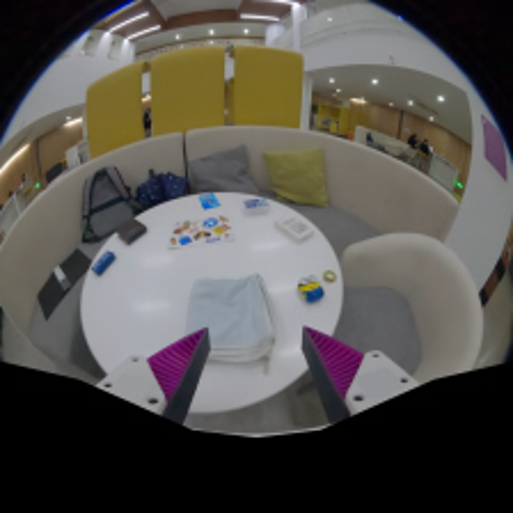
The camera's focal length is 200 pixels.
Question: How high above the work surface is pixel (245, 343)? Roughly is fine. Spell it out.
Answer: Fifteen millimetres.

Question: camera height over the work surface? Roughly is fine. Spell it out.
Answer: Four hundred one millimetres.

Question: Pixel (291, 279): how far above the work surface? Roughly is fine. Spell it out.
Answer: Zero millimetres.

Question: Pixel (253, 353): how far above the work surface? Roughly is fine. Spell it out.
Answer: Sixteen millimetres.

